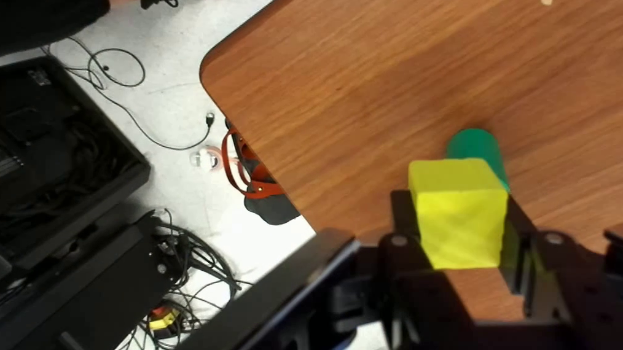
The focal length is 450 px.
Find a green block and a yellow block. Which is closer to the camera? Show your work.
Green block: pixel (476, 143), depth ≈ 23.7 cm
Yellow block: pixel (459, 218), depth ≈ 14.7 cm
Comparison: 14.7 < 23.7
Closer to the camera: yellow block
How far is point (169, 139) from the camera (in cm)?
116.9
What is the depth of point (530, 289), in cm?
13.0
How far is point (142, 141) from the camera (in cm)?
118.4
